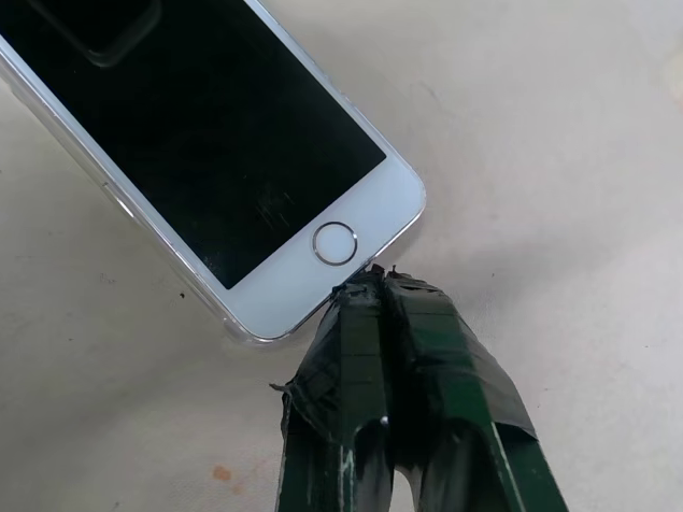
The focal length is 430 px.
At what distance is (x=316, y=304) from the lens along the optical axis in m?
0.098

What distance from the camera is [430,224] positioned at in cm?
11.4

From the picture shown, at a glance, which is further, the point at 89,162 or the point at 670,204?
the point at 670,204

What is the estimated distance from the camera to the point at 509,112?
12.7 cm

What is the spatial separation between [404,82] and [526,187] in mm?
46

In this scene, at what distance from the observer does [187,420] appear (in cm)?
9.4

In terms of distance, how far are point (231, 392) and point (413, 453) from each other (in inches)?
1.91

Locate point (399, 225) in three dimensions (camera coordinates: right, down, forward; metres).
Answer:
(0.015, -0.008, 0.106)

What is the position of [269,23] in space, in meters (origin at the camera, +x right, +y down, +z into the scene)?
(-0.018, -0.059, 0.106)

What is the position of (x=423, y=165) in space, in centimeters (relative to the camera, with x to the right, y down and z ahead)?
(2.2, -2.5, 11.6)

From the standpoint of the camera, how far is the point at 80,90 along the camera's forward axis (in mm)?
94

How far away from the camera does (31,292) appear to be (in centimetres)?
9.3

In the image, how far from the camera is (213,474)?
94 mm

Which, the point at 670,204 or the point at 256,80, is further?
the point at 670,204

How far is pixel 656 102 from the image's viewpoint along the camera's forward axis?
0.142 meters

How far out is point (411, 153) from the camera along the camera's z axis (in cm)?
11.6

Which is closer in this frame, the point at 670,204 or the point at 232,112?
the point at 232,112

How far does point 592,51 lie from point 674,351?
9.8cm

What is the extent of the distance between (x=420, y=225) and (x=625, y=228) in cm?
6.8

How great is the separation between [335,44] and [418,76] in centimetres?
2.6

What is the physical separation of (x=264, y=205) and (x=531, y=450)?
0.071 m
